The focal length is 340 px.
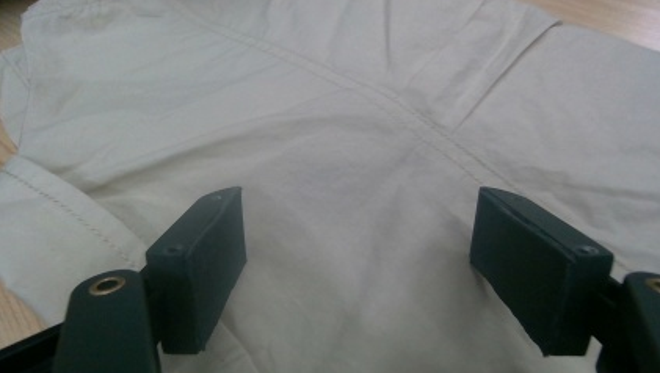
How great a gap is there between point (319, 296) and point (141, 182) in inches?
2.82

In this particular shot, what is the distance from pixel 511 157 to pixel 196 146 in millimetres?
113

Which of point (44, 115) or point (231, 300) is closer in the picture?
point (231, 300)

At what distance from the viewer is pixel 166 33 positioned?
18.0 cm

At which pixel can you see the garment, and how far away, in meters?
(351, 179), 0.122 meters

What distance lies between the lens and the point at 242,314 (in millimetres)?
89

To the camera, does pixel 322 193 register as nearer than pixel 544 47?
Yes

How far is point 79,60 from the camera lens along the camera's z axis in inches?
6.81

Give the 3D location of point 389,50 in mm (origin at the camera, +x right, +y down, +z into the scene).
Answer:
(27, -62, 155)

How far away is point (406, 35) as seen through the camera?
6.17 inches

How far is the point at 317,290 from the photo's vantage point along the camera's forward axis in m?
0.102

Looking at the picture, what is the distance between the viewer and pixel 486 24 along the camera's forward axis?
0.533 ft

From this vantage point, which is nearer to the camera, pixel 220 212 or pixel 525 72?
pixel 220 212

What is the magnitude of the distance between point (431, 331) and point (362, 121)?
3.16 inches

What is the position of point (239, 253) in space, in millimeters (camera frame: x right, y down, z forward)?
(-24, 18, 90)

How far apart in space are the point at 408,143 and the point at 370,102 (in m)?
0.027

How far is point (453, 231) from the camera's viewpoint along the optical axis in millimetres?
113

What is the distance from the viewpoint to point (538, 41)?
158 mm
